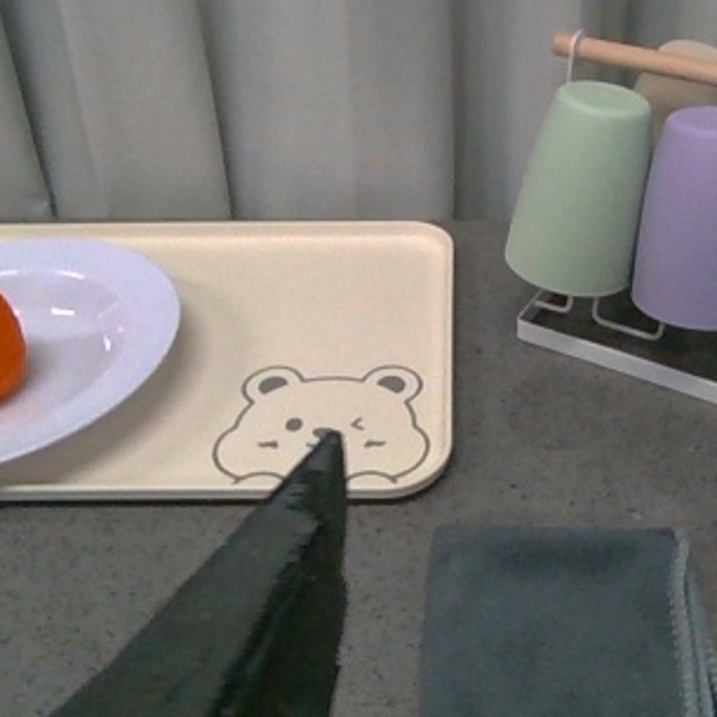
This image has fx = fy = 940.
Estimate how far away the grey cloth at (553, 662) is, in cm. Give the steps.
True span ≈ 12.1 cm
Opposite edges: (421, 662), (713, 662)
Span in the image = 713 - 421 = 292 px
Depth = focal length · true span / span in the image = 940 · 12.1 / 292 = 39.0 cm
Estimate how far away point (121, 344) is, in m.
0.56
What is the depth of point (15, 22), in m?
0.67
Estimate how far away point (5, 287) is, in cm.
61.9
